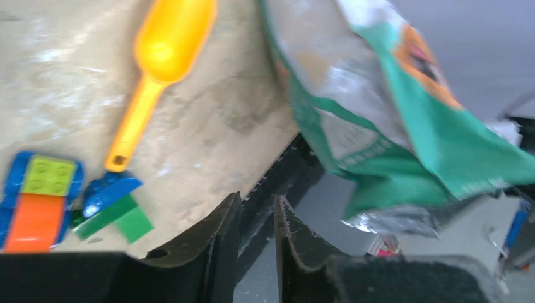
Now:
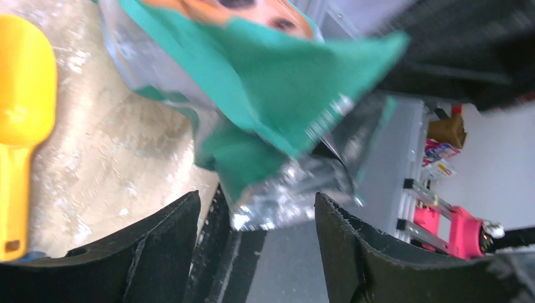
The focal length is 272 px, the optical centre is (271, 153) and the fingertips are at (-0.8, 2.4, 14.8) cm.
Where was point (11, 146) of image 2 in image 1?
[153, 78]
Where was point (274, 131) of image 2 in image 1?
[444, 178]
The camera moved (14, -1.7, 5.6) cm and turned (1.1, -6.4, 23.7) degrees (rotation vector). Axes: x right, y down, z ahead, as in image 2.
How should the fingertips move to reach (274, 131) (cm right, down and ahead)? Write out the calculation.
In image 1: (444, 178)
Lens distortion: small
Without the rotation = (444, 178) rotated by (-1.1, 6.4, -23.7) degrees = (485, 101)
Parallax in x = 485 − 274 = 211 px
Pixels from centre = 485 − 271 = 214 px
Depth = (focal length × move right − pixels from centre × move ahead) ÷ parallax = (272 × 14 − 214 × 5.6) ÷ 211 = (3808 − 1198.4) ÷ 211 = 2609.6 ÷ 211 = 12.4 cm
Right of the camera = (x − centre x) × depth ÷ focal length = (274 − 271) × 12.4 ÷ 272 = 0.1 cm
Down from the camera = (y − centre y) × depth ÷ focal length = (131 − 153) × 12.4 ÷ 272 = -1.0 cm
From the fingertips = (right, down, depth) − fingertips = (0.1, -1.0, 12.4) − (-0.8, 2.4, 14.8) = (0.9, -3.4, -2.4) cm
Would the fingertips close on that exact spot? no
